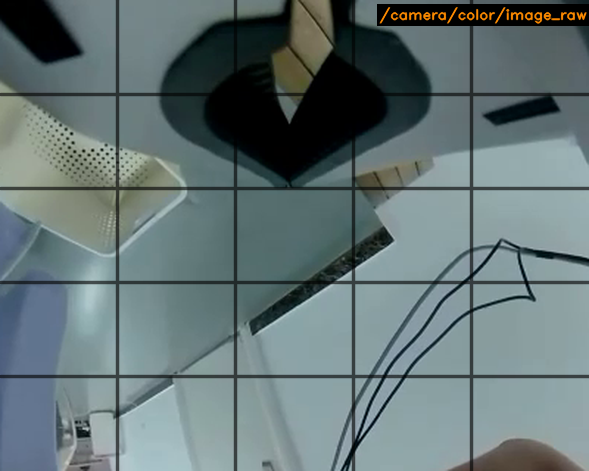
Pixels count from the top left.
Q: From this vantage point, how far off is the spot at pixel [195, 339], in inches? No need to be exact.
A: 47
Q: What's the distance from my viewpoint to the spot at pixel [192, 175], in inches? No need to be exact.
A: 21
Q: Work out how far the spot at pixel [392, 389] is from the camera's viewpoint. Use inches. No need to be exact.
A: 28
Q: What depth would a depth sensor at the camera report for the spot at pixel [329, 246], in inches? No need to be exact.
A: 39
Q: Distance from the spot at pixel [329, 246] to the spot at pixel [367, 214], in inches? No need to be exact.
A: 8
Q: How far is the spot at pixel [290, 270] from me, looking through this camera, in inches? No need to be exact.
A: 40
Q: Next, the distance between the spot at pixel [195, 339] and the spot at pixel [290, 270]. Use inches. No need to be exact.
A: 31
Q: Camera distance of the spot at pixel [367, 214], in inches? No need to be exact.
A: 36
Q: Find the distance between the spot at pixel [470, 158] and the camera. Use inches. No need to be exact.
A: 35
